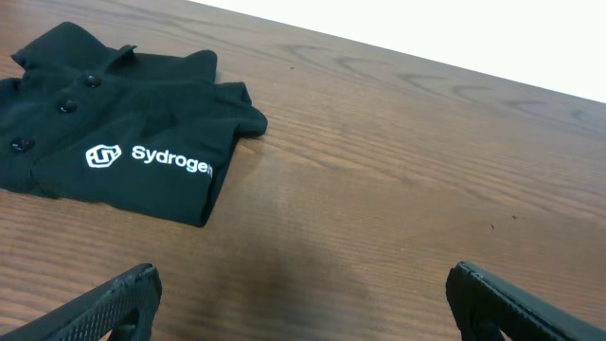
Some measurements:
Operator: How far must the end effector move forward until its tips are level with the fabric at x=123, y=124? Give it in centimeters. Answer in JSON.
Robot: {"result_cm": 16.5}
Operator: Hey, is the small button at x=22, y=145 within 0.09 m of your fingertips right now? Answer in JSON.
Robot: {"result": false}
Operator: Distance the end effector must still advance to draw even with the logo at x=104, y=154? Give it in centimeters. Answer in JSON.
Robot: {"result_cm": 13.3}
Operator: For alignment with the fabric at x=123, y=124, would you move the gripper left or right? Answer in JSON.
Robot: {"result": "left"}
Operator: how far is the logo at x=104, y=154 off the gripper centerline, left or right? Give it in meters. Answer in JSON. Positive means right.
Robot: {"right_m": -0.145}
